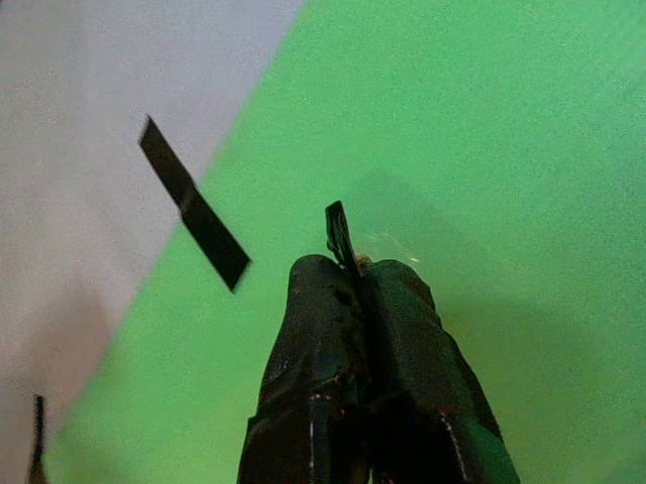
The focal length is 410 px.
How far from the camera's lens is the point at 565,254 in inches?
3.89

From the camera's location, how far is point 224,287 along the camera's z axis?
17.1 centimetres

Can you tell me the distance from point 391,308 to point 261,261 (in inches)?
3.62

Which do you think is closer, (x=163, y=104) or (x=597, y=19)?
(x=597, y=19)

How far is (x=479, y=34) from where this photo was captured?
113mm

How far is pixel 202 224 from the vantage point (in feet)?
0.603

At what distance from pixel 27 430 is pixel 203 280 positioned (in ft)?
0.709

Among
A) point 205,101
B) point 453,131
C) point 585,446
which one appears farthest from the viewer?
point 205,101

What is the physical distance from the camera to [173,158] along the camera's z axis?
202mm

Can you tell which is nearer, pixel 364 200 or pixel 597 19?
pixel 597 19

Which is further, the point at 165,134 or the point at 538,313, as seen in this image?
the point at 165,134

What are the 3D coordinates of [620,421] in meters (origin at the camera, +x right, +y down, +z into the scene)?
(0.067, 0.041, 0.091)

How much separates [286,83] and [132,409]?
17.6cm

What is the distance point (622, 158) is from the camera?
94 mm

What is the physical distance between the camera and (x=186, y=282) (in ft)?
0.615

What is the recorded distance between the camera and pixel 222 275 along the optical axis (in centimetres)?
17.2

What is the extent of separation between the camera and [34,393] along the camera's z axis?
280 millimetres

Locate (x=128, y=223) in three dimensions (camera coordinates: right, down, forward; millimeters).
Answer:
(-106, -8, 223)

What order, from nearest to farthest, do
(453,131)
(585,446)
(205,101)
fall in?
(585,446) < (453,131) < (205,101)

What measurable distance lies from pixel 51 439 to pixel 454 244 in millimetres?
284

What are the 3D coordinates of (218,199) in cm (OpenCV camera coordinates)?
(-4.6, -1.7, 17.8)

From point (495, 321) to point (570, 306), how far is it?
0.018 m

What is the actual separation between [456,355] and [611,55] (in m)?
0.082
